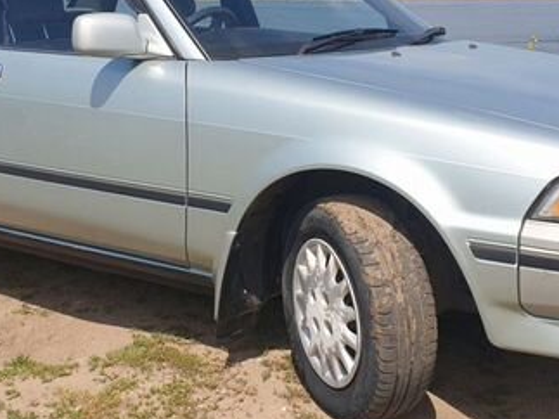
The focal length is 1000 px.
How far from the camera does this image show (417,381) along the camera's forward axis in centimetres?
321

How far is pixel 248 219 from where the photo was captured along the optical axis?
349 centimetres

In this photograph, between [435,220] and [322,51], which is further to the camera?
[322,51]

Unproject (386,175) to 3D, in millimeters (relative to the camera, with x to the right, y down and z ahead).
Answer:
(333, -106, 3108)

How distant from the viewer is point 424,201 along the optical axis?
10.00 ft

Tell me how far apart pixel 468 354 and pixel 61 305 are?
1819 mm

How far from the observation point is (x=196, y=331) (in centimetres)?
422

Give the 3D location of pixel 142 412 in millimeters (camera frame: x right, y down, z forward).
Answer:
(-466, 690, 3502)

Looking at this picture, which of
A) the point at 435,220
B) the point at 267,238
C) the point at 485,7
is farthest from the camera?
the point at 485,7

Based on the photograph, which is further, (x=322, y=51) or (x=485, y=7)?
(x=485, y=7)

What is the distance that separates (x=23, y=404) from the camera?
3602 mm

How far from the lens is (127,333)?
4198 mm

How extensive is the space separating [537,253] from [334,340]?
0.80 metres

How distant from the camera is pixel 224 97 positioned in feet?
11.4

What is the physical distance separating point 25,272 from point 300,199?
77.7 inches

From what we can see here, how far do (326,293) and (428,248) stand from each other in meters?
0.38

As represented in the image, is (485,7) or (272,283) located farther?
(485,7)

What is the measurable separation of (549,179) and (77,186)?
1864 millimetres

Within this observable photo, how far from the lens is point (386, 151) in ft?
10.3

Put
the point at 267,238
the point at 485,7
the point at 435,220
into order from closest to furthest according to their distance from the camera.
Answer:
the point at 435,220, the point at 267,238, the point at 485,7

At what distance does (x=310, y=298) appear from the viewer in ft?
11.4

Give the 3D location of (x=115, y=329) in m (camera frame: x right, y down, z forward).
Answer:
(-0.68, 0.50, 4.24)

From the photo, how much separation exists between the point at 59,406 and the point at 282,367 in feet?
2.70
